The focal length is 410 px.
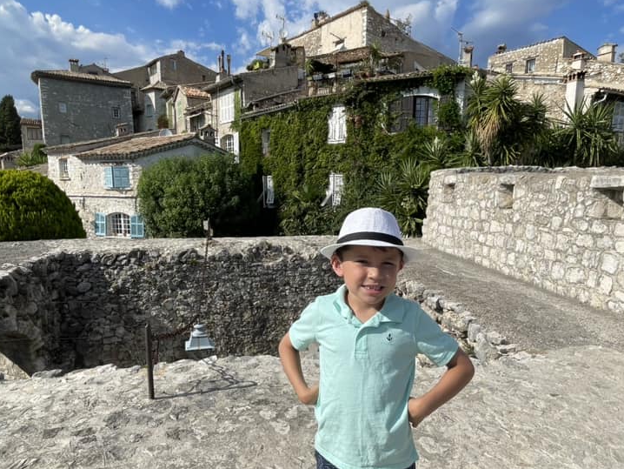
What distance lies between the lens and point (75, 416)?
316 centimetres

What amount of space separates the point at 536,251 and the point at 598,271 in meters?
1.33

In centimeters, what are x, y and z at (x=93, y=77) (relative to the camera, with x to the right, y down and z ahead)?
(-1903, -1364, 3767)

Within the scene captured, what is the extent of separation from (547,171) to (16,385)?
29.2ft

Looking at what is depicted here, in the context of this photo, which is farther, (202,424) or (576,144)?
(576,144)

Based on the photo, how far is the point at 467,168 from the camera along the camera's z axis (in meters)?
9.88

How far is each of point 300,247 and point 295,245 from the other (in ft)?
0.41

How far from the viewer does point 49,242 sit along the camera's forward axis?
10749mm

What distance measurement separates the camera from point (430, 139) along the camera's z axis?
17698 mm

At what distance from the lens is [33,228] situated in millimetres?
11420

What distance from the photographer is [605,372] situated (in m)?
3.56

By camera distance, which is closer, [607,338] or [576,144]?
[607,338]

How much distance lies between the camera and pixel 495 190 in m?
7.81

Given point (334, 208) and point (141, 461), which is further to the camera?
point (334, 208)

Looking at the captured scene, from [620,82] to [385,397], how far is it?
26.0 m

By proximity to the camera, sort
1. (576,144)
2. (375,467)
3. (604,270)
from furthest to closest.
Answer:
(576,144)
(604,270)
(375,467)

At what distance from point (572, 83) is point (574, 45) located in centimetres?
1299

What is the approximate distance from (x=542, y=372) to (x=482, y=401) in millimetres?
850

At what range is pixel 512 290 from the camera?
6185mm

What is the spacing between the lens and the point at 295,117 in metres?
21.7

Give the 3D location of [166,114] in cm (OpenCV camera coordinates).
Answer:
(-1325, -1087, 3898)

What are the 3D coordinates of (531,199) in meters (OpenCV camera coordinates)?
(3.66, -0.57, 6.78)

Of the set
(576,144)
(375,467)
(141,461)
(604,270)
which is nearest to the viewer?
(375,467)
